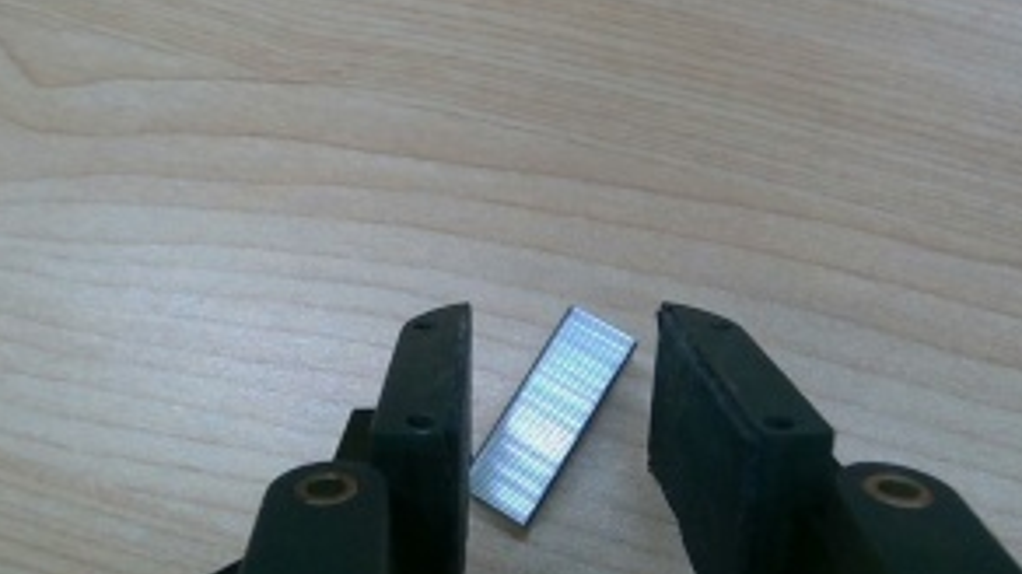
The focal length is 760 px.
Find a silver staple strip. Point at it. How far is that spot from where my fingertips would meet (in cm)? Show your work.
Where the fingertips would meet: at (559, 362), depth ~ 11.2 cm
Silver staple strip: at (586, 355), depth ~ 12.4 cm
Ahead = object depth - fingertip depth = 12.4 - 11.2 = 1.2 cm
Right of the fingertips ~ 0.5 cm
Down from the fingertips ~ 0.0 cm
Straight-line distance = sqrt(ahead**2 + right**2 + down**2) = sqrt(1.2**2 + 0.5**2 + 0.0**2) = 1.3 cm
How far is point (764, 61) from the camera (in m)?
0.152
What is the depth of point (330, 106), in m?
0.155
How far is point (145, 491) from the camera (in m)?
0.130
